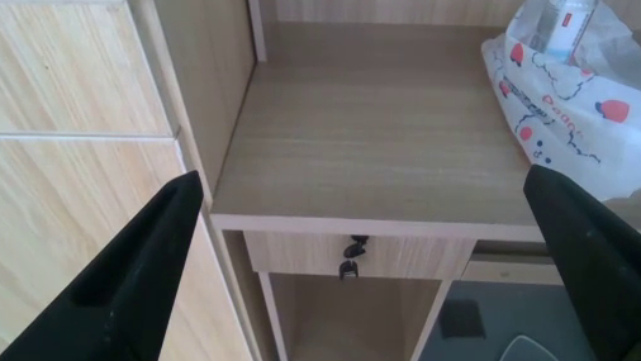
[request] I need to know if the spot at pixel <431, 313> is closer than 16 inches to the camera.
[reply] No.
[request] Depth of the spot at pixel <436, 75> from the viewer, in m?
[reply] 0.622 meters.
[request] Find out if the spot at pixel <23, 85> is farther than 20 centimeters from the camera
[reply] Yes.
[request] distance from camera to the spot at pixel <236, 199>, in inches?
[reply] 18.2 inches.
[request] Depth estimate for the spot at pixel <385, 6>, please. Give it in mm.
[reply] 701 millimeters.
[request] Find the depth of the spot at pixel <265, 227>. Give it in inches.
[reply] 17.9 inches.
